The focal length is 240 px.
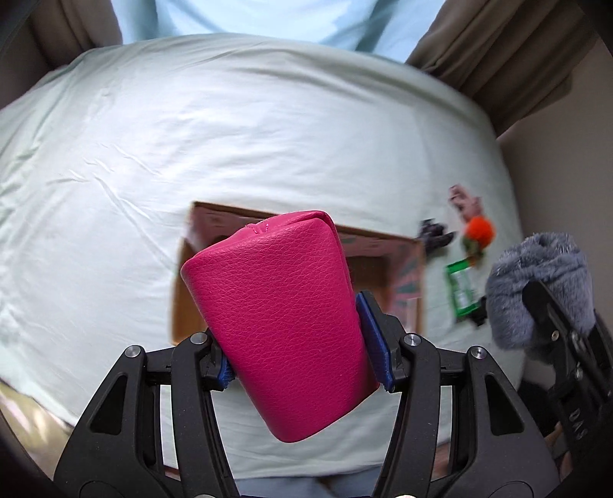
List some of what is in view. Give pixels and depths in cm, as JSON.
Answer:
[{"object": "bed", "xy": [192, 134], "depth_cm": 37.9}, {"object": "pink pouch", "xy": [276, 307], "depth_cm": 8.1}, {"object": "open cardboard box", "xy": [383, 268], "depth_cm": 38.6}]

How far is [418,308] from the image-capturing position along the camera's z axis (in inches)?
11.36

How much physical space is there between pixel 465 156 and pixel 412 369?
0.67 meters

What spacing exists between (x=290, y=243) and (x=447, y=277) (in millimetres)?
448

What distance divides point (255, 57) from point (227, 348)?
60.6 cm

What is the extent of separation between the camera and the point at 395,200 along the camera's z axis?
433 mm

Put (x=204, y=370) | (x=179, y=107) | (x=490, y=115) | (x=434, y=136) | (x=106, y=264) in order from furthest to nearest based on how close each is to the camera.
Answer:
1. (x=490, y=115)
2. (x=434, y=136)
3. (x=179, y=107)
4. (x=106, y=264)
5. (x=204, y=370)

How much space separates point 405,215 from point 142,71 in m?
0.75

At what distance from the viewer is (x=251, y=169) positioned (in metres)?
0.39

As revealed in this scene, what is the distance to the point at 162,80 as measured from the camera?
399mm

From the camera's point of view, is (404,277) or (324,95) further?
(324,95)

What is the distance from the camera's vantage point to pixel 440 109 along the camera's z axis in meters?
0.54

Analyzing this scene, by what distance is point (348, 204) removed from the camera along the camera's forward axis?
0.41m

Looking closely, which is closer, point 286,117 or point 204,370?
point 204,370

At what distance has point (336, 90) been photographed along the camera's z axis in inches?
18.71

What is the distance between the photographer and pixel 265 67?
1.454ft

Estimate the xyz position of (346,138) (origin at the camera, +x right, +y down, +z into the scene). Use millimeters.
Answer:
(82, -200, 447)

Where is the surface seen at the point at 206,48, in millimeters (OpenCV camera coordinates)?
(-267, -505, 438)
